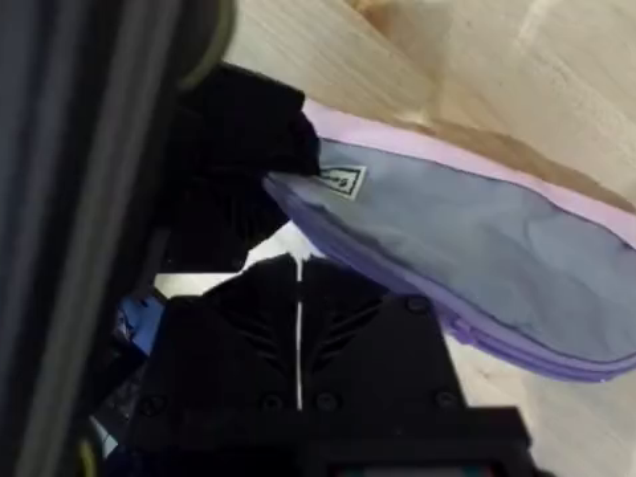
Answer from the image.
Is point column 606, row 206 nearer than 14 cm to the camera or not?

No

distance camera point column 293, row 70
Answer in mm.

About 290 mm

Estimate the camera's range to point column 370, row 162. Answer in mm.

About 246 mm

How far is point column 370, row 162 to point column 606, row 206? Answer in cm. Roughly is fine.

About 12 cm

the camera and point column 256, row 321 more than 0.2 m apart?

No

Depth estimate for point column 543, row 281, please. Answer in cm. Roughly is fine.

About 21 cm

